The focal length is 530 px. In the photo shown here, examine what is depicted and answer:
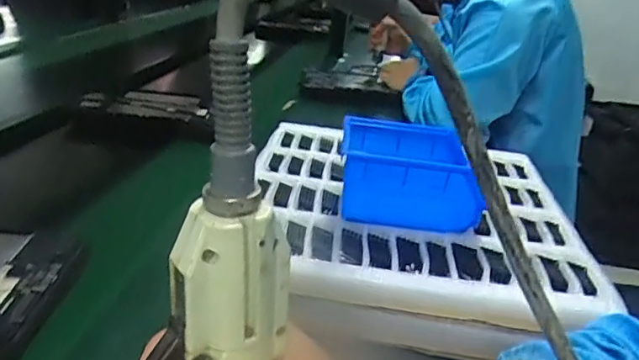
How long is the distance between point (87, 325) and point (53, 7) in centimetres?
127.8

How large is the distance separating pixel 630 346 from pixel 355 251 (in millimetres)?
215

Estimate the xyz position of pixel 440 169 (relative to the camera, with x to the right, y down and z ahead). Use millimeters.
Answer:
(106, -9, 457)

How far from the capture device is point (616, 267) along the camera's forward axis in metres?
1.940

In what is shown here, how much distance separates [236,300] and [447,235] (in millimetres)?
334

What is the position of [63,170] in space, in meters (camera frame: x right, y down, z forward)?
(-0.381, -0.014, 0.782)

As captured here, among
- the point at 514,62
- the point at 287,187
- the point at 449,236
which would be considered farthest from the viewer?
the point at 514,62

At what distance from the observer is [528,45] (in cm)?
92.4

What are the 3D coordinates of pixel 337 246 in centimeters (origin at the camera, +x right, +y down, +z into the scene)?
(1.6, 5.9, 46.2)

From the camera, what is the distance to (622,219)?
6.322 feet

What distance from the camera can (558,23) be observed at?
3.181 feet

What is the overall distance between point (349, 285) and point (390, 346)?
6.3cm

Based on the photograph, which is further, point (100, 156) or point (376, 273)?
point (100, 156)

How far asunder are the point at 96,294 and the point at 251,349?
0.971 ft

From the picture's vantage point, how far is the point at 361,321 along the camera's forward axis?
1.409 feet

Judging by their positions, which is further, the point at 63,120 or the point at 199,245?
the point at 63,120

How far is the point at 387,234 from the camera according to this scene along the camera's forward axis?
48.4 centimetres

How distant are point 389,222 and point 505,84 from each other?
0.573 m

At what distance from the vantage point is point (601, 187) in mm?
1787

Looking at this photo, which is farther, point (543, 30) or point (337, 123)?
point (337, 123)

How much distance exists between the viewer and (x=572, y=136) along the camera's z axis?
1.501 m

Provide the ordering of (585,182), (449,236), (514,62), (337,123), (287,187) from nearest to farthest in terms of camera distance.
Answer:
(449,236) < (287,187) < (514,62) < (337,123) < (585,182)

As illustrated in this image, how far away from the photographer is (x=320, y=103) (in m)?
1.003
